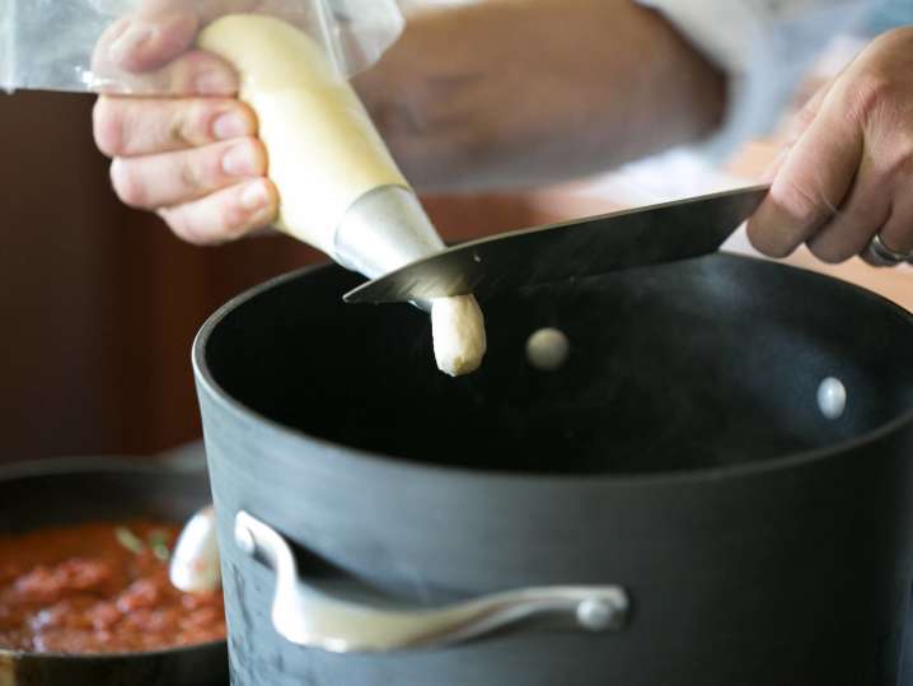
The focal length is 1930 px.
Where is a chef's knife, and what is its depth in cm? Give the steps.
Position in the image: (569, 251)
Endpoints: (347, 297), (763, 197)
Apparent size = sqrt((763 - 347)**2 + (297 - 197)**2) = 428 px
Physical size ~ 17.3 cm
Distance = focal length * physical size / apparent size = 1930 * 17.3 / 428 = 78.0 cm
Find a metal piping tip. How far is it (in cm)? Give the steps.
Position in the image: (385, 233)
Endpoints: (335, 248), (429, 219)
Apparent size = sqrt((429 - 335)**2 + (248 - 219)**2) = 98 px
Physical size ~ 4.0 cm
Distance = focal length * physical size / apparent size = 1930 * 4.0 / 98 = 78.8 cm
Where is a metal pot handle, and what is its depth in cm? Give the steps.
Position in the image: (413, 625)
Endpoints: (276, 598), (623, 625)
Apparent size = sqrt((623 - 276)**2 + (625 - 598)**2) = 348 px
Physical size ~ 11.6 cm
Distance = focal length * physical size / apparent size = 1930 * 11.6 / 348 = 64.3 cm
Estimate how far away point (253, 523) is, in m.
0.69
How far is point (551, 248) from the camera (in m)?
0.77
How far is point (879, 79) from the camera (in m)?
0.83
